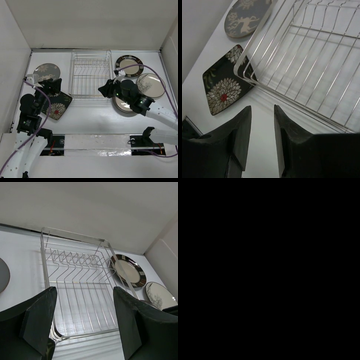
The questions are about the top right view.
Depth-wise, of point column 316, row 40 and point column 355, row 107, the nearer is point column 355, row 107.
The z-distance from the camera to the black plate at column 224, row 91 is 48.8 cm.
The grey plate at column 246, row 16 sits 56.3 cm from the camera.
